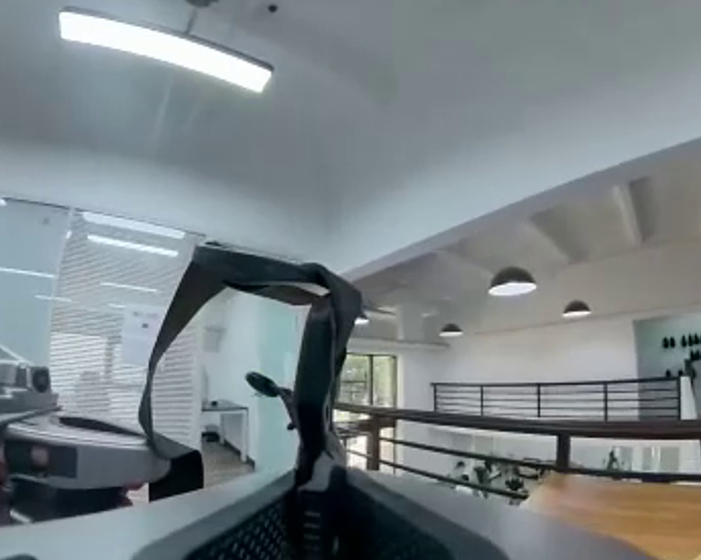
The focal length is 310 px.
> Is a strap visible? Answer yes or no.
Yes
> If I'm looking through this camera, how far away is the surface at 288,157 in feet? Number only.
10.0
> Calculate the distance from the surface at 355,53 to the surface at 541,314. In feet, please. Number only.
16.4
